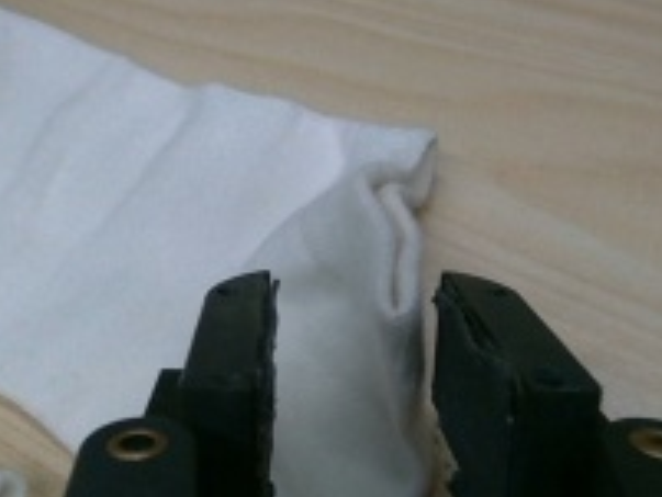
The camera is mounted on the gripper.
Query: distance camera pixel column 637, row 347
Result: 0.126 meters.
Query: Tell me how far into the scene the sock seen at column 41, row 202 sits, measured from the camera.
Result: 0.149 meters.
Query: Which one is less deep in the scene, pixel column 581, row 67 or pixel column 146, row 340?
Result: Pixel column 146, row 340.
